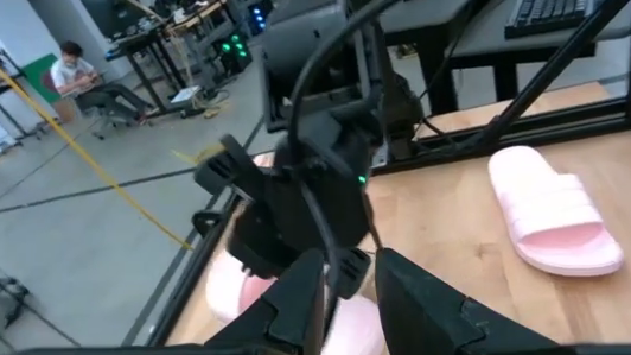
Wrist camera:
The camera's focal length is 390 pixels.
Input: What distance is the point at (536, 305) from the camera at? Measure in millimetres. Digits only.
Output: 431
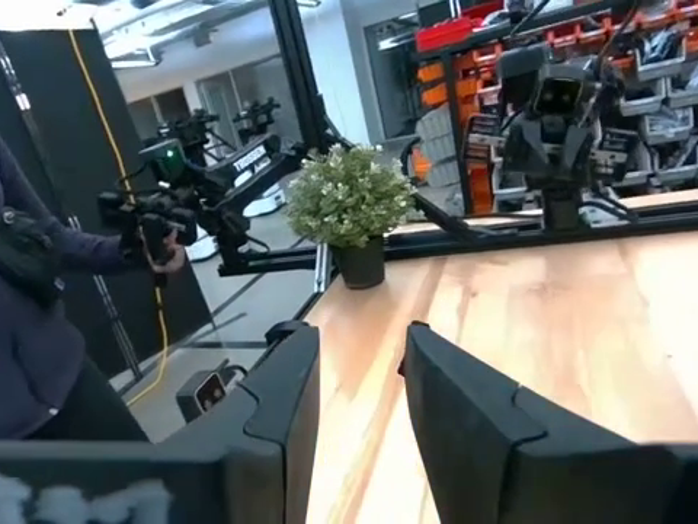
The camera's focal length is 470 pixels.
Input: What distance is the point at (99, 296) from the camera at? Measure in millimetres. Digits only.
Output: 2345
